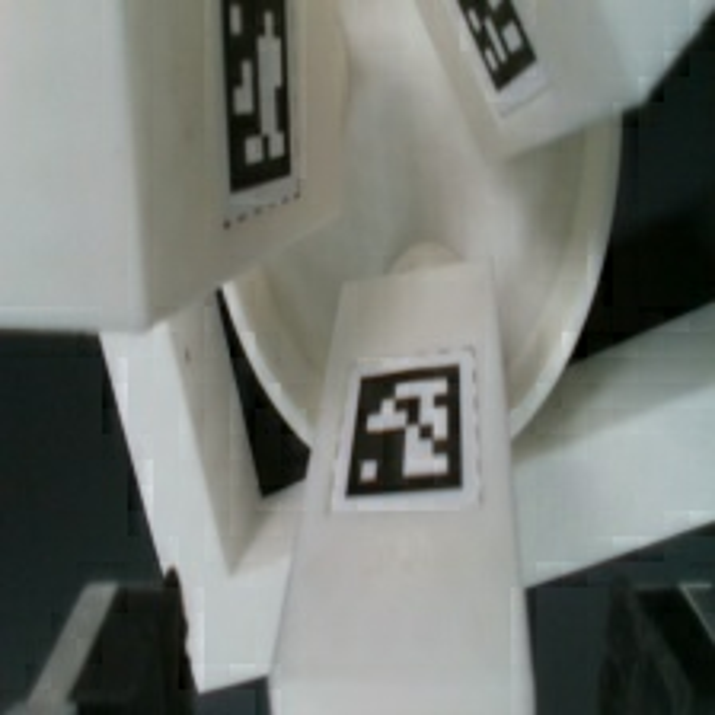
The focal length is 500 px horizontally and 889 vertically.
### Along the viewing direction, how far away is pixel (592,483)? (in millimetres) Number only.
127

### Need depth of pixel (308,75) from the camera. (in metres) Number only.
0.110

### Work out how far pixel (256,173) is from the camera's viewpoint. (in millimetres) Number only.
93

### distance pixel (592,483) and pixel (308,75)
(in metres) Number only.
0.089

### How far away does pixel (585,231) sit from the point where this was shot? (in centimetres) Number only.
12.3

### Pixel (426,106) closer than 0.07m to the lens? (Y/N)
N.

